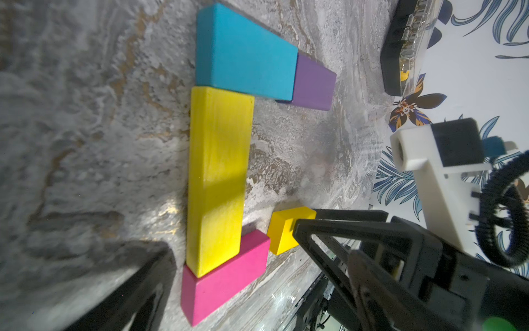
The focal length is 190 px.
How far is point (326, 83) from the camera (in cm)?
14.7
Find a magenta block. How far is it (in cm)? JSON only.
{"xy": [225, 283], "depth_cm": 11.1}
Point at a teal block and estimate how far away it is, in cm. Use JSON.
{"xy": [246, 55], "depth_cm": 8.5}
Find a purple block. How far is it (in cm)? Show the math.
Pixel: (313, 83)
Opposite edges: (306, 107), (319, 63)
Apparent size = sqrt((319 - 306)**2 + (107 - 63)**2) = 46 px
True size ~ 3.1 cm
Distance from the camera = focal length * true size / apparent size = 190 * 3.1 / 46 = 12.8 cm
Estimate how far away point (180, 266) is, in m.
0.103
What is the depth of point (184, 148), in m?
0.089
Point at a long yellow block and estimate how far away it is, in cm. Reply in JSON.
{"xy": [221, 171], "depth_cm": 9.1}
